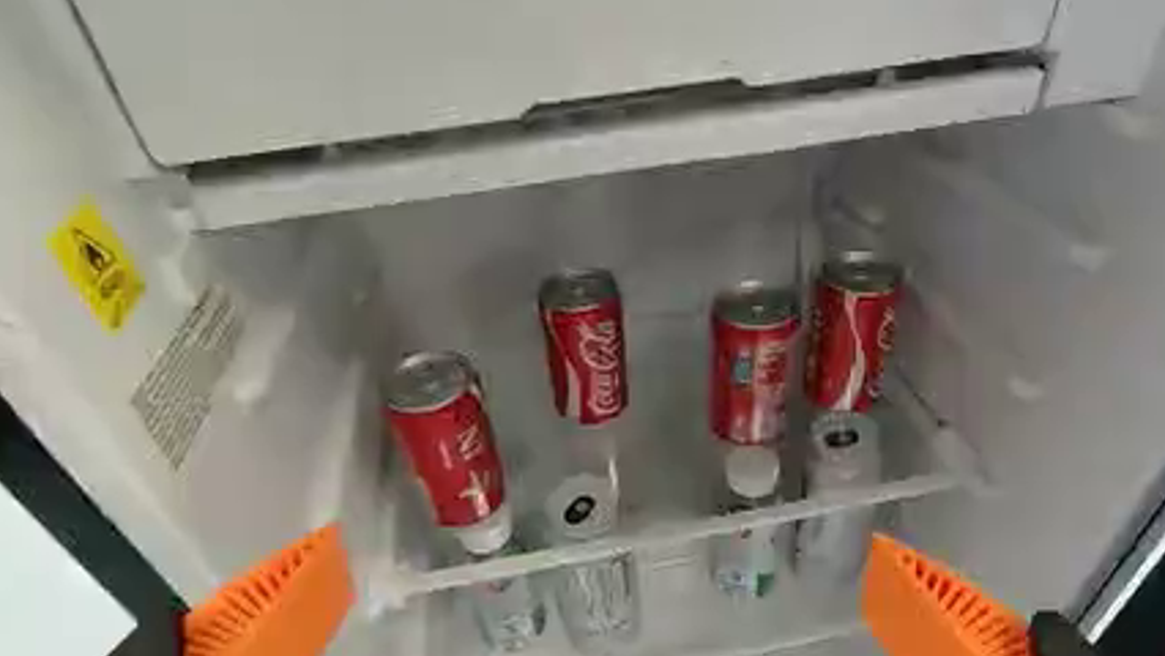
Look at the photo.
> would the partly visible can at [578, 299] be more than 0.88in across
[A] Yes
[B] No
A
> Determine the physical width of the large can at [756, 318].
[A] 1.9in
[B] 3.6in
A
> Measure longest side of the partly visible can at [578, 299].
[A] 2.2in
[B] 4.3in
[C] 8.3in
B
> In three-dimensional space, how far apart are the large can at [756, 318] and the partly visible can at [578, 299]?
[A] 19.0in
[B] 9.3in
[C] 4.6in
C
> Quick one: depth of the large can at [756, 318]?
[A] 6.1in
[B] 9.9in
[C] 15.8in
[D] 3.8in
C
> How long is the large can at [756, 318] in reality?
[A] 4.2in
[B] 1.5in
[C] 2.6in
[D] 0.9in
A
